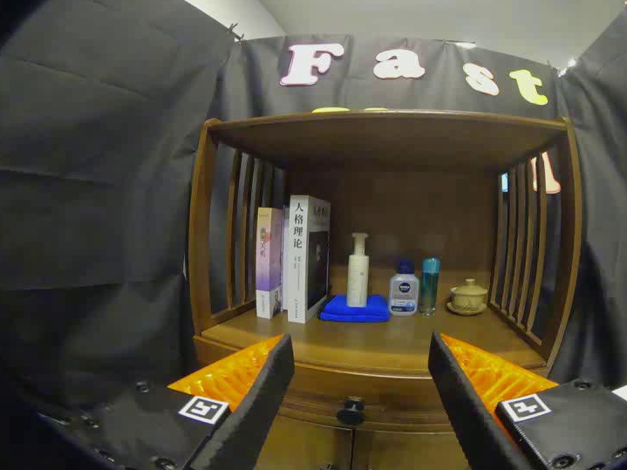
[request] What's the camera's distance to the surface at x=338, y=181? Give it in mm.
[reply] about 715 mm
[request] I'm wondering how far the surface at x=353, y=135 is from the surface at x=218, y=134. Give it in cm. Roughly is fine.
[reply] about 24 cm
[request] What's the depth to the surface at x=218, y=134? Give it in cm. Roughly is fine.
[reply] about 46 cm
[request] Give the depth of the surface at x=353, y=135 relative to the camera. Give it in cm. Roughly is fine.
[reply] about 44 cm
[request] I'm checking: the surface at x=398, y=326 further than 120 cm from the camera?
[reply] no
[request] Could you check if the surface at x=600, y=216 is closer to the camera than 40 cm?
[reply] no
